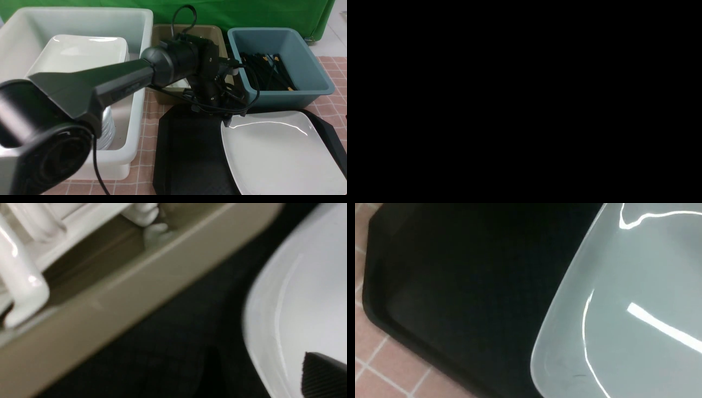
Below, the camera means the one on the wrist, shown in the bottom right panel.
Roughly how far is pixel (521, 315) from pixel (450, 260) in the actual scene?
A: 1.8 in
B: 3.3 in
B
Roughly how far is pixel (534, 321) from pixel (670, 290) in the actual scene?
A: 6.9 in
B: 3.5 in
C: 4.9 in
C
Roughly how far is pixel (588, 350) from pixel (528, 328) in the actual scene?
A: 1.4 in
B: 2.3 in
B
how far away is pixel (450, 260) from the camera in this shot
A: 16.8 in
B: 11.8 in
A
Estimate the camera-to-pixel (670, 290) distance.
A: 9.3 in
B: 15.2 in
B
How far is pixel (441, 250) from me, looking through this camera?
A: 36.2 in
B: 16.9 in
B
